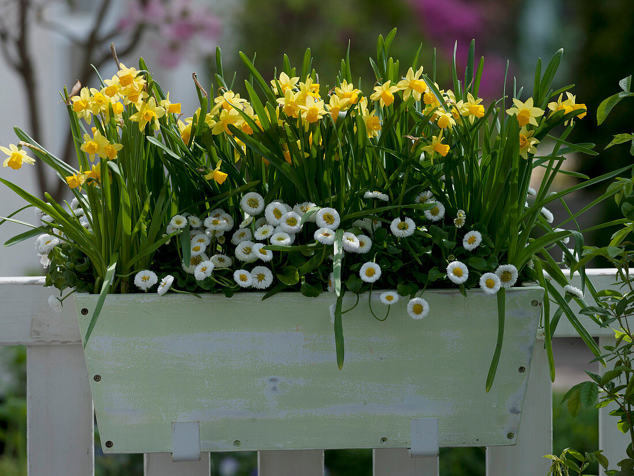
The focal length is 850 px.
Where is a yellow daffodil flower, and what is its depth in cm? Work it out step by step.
Location: (525, 112)
Edges: (507, 109), (540, 116)
Apparent size = sqrt((540 - 507)^2 + (116 - 109)^2) = 34 px
True size ≈ 4.4 cm
Distance = focal length * true size / apparent size = 850 * 4.4 / 34 = 110.0 cm
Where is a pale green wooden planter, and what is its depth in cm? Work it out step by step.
Location: (299, 369)
Edges: (90, 373), (528, 369)
Apparent size = sqrt((528 - 90)^2 + (373 - 369)^2) = 438 px
True size ≈ 59.8 cm
Distance = focal length * true size / apparent size = 850 * 59.8 / 438 = 116.1 cm
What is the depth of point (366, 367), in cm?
116.6
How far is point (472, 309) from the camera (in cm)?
115.7
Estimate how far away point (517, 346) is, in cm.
116.2
